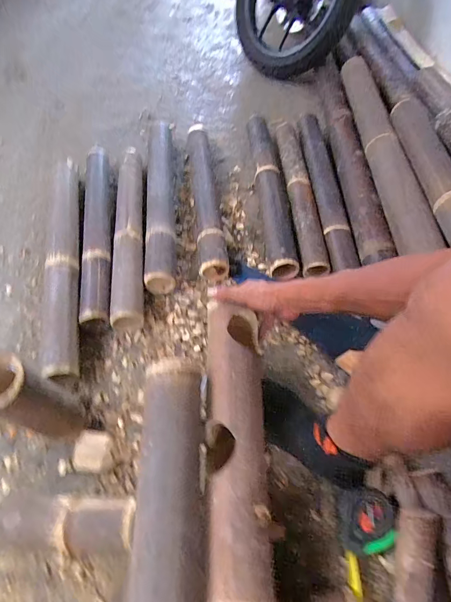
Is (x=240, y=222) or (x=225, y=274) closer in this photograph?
(x=225, y=274)

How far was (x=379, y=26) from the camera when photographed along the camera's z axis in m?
1.114

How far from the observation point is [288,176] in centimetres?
89.2

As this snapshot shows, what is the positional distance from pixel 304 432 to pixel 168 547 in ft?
0.904

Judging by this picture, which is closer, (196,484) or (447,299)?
(447,299)

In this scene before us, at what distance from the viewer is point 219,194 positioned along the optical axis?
917 mm

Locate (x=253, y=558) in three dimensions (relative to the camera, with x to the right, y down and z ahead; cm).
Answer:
(3.1, 28.4, 38.7)

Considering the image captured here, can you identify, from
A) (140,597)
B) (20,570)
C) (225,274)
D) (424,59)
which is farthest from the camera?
(424,59)

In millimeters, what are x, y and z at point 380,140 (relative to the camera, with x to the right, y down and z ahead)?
(375, -387, 847)

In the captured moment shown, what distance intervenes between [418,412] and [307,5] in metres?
1.389

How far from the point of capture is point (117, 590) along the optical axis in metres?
0.463

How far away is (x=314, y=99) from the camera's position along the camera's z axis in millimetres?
1253

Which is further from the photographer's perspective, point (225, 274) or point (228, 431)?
point (225, 274)

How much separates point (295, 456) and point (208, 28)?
5.468 ft

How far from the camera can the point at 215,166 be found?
3.201 ft

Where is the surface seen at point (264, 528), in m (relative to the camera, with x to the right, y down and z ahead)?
(0.045, 0.266, 0.410)

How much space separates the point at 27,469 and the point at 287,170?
2.744ft

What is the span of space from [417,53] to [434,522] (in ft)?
3.719

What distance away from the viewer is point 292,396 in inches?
23.94

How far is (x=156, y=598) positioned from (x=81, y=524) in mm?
153

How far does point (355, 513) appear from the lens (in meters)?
0.491

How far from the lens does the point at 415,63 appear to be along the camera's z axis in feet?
3.301

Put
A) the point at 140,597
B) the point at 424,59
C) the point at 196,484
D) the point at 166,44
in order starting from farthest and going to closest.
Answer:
the point at 166,44 → the point at 424,59 → the point at 196,484 → the point at 140,597
